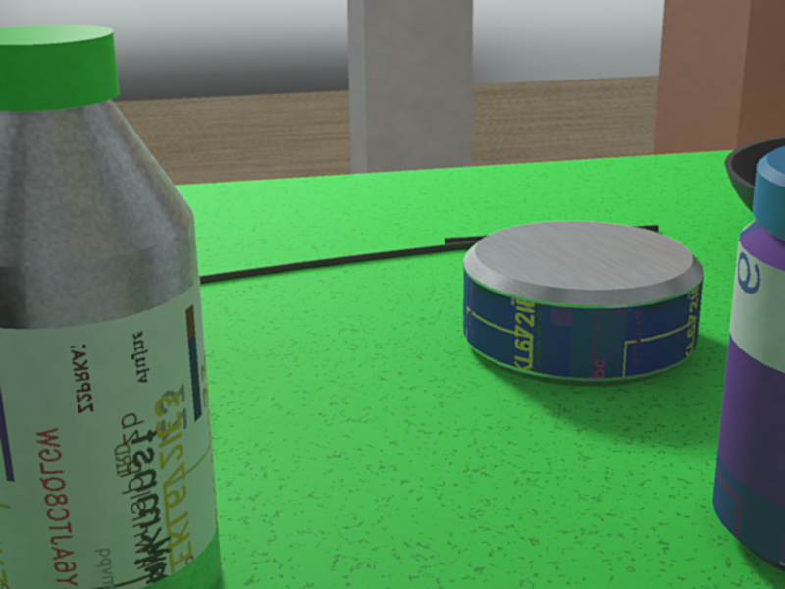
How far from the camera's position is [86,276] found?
22.4 centimetres

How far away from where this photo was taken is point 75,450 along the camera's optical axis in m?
0.24

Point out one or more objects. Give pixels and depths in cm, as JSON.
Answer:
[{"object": "can", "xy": [582, 302], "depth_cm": 36.8}]

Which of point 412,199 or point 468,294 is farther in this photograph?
point 412,199

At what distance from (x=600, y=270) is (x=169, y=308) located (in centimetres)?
18.9

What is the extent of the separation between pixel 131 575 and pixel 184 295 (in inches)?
2.50

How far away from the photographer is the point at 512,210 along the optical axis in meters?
0.58

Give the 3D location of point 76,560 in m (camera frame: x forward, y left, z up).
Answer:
(0.245, 0.069, -0.058)

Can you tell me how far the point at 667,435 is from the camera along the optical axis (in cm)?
34.9

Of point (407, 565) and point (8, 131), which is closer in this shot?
point (8, 131)

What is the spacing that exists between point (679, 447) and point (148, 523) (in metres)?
0.17

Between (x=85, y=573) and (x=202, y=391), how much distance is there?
0.154ft

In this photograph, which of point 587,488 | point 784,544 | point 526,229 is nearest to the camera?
point 784,544

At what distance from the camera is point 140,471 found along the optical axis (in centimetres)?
24.4

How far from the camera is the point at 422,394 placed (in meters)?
0.38

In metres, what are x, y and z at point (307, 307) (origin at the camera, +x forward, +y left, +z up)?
(0.453, 0.034, -0.005)

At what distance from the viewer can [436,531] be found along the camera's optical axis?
300 millimetres

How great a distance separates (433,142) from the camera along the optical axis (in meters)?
2.69
